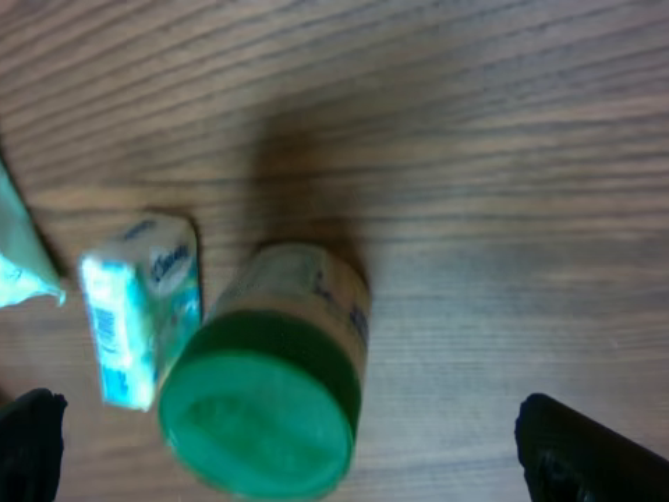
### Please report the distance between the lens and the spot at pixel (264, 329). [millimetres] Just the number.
141

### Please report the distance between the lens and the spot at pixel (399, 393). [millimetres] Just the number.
235

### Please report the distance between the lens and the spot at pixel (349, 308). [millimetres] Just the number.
173

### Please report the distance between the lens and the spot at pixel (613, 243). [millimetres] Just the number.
188

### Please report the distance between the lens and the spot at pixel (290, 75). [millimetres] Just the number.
176

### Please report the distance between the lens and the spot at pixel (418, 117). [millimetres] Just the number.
177

